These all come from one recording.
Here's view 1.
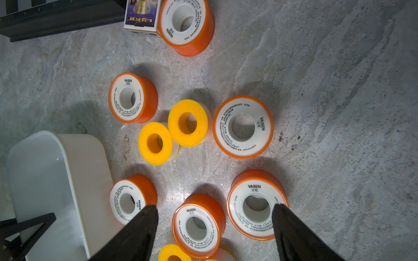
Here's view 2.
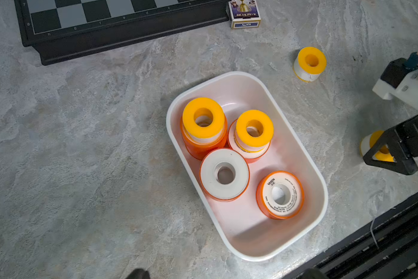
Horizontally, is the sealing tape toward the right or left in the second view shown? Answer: Right
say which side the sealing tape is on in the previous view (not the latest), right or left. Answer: Left
